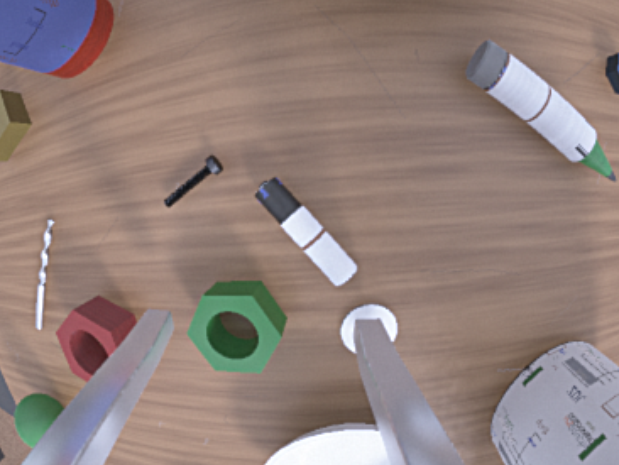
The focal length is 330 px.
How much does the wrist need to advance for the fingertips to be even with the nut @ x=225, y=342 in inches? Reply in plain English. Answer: Looks like 0.2 inches.
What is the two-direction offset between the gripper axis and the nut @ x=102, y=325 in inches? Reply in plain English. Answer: Jog 2.7 inches left and 0.3 inches down.
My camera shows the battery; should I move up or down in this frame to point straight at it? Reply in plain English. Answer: Should be up.
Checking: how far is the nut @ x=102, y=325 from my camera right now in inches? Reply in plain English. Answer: Close to 4.7 inches.
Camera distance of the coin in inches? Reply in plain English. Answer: Estimated at 4.8 inches.
